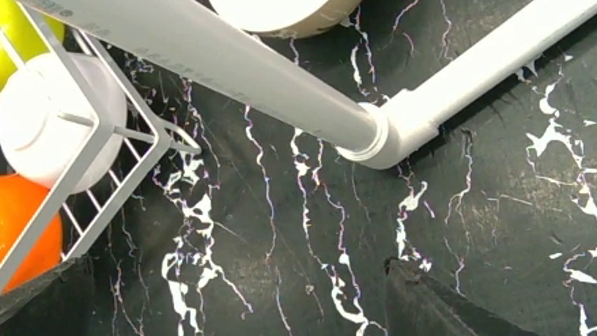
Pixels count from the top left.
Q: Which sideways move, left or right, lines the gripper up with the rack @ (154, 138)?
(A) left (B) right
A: A
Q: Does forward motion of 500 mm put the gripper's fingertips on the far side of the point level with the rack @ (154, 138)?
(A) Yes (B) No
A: A
